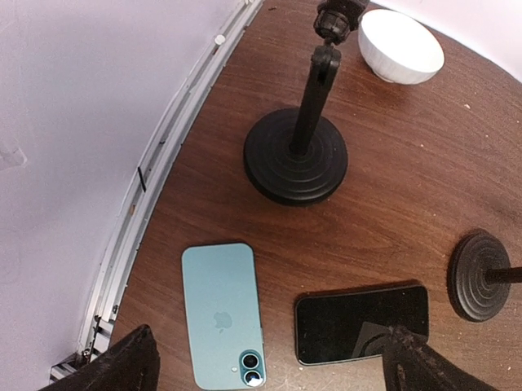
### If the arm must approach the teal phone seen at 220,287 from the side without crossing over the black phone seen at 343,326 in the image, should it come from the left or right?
left

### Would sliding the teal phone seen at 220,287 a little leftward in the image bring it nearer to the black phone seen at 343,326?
no

